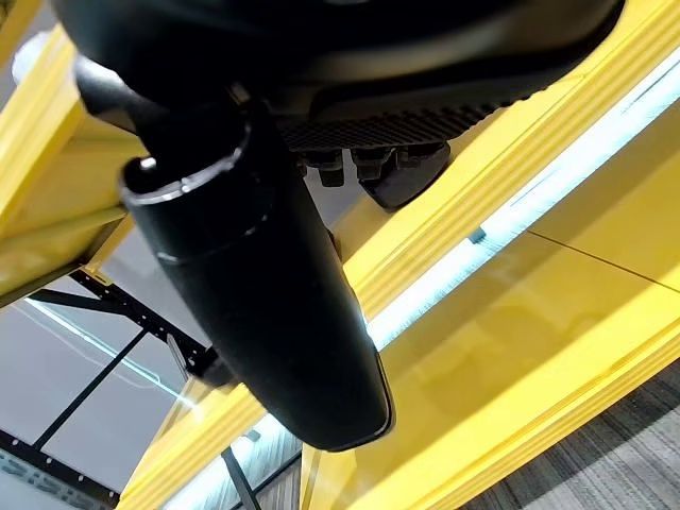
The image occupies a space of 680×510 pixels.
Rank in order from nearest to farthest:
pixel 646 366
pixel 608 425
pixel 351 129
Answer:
1. pixel 351 129
2. pixel 646 366
3. pixel 608 425

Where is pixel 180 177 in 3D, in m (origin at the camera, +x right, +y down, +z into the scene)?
(-0.029, -0.016, 0.060)

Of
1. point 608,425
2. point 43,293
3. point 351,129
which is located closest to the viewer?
point 351,129

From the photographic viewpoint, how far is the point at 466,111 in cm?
6.7

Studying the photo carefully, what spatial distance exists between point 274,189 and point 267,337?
33 mm

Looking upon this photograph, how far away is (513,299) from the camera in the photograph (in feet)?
2.383

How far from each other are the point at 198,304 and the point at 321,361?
0.032 m

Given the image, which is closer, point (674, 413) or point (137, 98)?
point (137, 98)

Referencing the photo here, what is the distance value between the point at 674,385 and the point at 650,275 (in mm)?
212

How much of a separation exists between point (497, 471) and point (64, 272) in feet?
3.239

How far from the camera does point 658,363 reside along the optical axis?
1.542 ft

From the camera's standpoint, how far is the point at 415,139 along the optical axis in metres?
0.085

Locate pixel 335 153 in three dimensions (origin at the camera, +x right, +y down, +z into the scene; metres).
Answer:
(-0.001, -0.038, 0.112)

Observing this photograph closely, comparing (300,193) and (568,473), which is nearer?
(300,193)

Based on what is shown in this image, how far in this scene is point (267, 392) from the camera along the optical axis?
8.3cm

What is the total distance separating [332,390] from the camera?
8.6 cm

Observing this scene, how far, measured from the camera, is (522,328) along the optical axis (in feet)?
2.177

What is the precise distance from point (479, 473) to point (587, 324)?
12.66 inches

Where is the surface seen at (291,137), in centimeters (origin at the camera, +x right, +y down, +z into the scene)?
(-1.1, -3.1, 8.0)

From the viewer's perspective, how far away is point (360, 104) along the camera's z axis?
63 millimetres

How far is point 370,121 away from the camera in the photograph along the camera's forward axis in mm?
72

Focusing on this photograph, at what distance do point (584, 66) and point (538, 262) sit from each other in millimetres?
559

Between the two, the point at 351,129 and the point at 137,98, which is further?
the point at 351,129
